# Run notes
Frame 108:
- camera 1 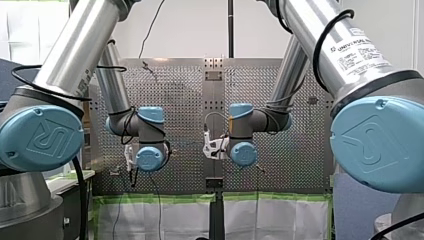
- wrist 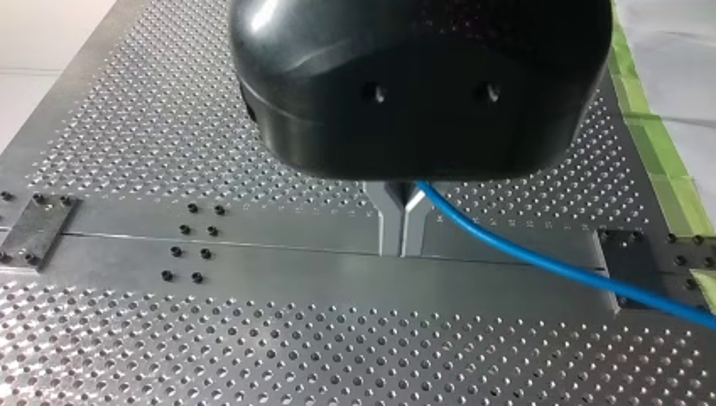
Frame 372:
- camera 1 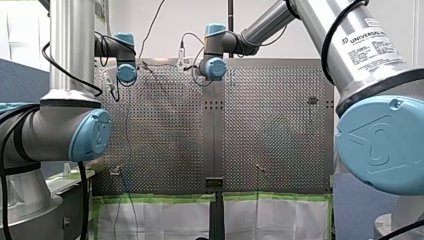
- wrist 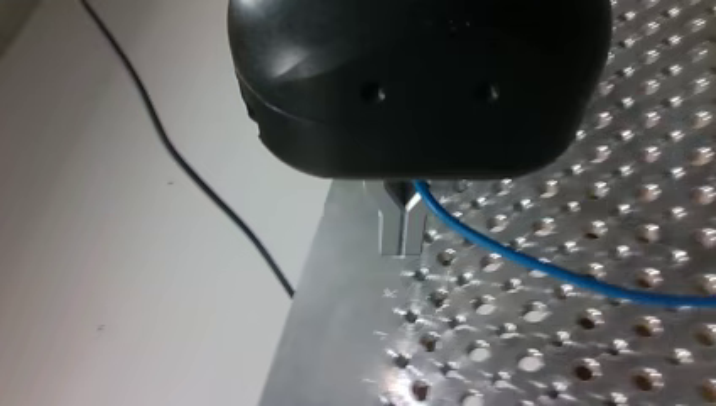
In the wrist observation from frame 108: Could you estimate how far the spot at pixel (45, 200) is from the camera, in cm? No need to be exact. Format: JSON {"result_cm": 57}
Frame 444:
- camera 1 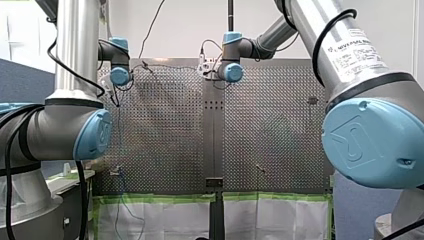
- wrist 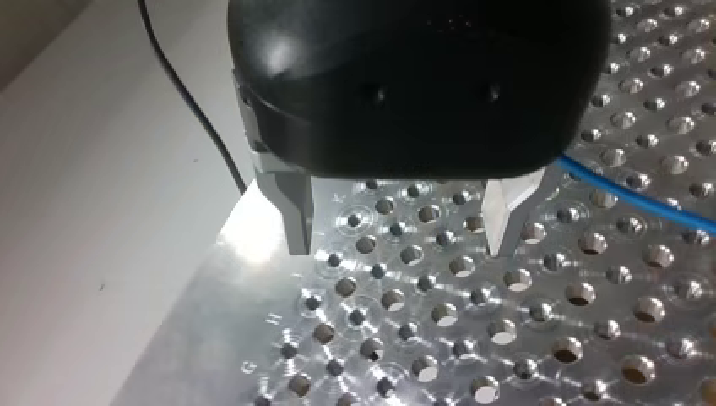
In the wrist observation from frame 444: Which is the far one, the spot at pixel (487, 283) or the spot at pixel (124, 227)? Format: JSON {"result": "spot at pixel (124, 227)"}
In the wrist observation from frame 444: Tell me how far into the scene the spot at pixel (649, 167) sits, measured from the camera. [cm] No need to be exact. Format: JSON {"result_cm": 19}
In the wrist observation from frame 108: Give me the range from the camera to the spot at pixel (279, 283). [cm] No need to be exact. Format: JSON {"result_cm": 51}
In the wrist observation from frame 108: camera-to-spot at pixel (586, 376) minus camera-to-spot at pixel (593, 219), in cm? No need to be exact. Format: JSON {"result_cm": -12}
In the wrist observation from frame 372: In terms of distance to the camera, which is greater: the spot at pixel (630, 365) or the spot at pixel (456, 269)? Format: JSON {"result": "spot at pixel (456, 269)"}
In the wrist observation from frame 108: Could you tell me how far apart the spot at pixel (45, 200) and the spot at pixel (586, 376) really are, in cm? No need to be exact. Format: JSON {"result_cm": 59}
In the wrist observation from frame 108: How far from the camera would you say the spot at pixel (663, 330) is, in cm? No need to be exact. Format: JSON {"result_cm": 49}
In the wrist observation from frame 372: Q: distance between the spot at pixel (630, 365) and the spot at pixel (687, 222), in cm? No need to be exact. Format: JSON {"result_cm": 6}
